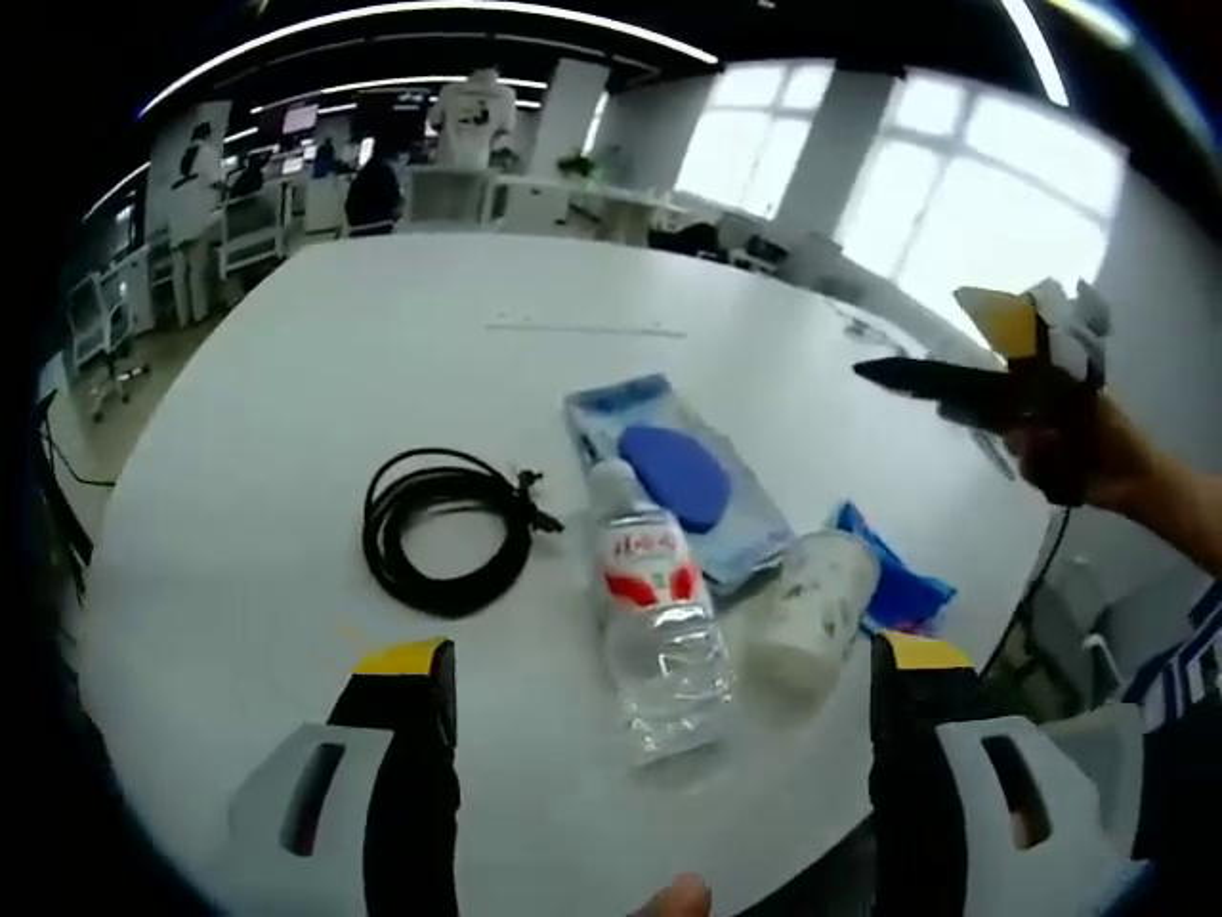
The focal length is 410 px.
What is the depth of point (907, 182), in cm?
170.5
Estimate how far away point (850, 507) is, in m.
0.305
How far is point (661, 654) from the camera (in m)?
0.166
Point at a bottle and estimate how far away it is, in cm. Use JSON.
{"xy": [663, 644], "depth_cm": 16.8}
